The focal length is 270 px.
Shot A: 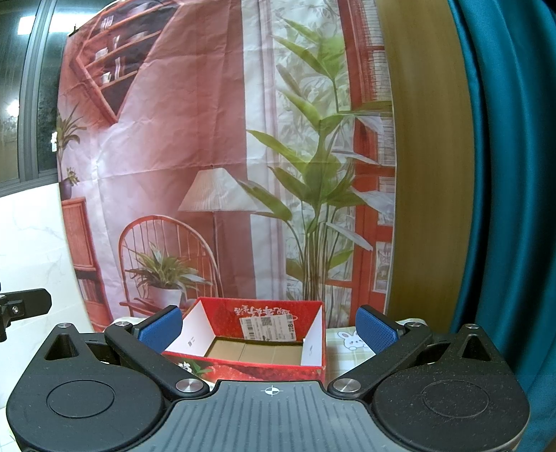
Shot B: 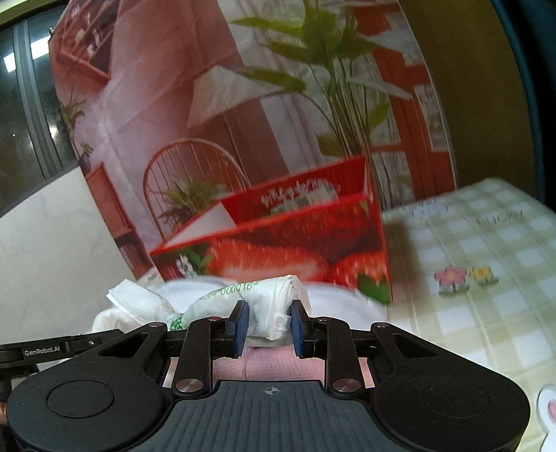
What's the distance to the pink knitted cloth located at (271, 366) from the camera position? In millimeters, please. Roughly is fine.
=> 217
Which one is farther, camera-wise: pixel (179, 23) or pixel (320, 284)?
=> pixel (179, 23)
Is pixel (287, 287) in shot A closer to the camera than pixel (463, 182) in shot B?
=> no
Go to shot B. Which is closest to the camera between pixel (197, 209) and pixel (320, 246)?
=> pixel (320, 246)
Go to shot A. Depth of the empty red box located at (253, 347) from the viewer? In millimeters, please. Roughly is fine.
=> 601
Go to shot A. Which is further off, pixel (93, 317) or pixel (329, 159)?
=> pixel (93, 317)
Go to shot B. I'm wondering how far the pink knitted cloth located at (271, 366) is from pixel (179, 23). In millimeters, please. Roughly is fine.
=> 785
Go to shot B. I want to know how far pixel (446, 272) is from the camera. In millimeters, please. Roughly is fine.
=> 270
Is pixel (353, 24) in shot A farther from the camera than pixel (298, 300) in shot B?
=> yes
